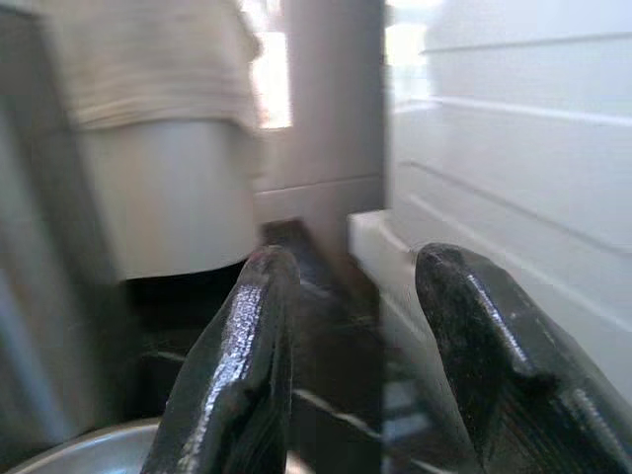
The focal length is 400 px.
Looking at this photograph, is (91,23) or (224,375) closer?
(224,375)

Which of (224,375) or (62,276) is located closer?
(224,375)

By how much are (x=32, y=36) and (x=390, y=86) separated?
28.2 centimetres

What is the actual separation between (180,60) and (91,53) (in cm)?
6.2

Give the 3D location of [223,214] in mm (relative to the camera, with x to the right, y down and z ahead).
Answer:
(-85, -17, 369)

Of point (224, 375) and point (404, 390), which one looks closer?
point (224, 375)

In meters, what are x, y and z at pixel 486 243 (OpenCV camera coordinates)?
(0.116, 0.007, 0.264)

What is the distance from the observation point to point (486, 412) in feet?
0.219

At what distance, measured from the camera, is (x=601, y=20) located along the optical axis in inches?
6.90

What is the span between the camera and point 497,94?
0.791 ft

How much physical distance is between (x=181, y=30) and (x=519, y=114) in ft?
0.822

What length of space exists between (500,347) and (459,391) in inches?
0.73

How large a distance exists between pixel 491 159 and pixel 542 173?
42 mm

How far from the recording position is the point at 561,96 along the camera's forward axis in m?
0.198

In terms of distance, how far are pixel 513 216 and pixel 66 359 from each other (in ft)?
0.874

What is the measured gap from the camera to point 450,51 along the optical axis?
280 mm

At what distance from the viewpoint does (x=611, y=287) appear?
183 mm

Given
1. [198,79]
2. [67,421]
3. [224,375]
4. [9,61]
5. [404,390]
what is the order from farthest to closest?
1. [198,79]
2. [404,390]
3. [67,421]
4. [9,61]
5. [224,375]

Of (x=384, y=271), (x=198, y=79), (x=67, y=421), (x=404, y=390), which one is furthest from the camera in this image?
(x=384, y=271)

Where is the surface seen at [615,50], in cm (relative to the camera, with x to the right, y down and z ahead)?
(13.2, -8.0, 17.1)

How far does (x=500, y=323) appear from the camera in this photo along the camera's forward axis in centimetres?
6.4

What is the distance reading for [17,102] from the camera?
167 millimetres

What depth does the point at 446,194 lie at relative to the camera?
302 millimetres
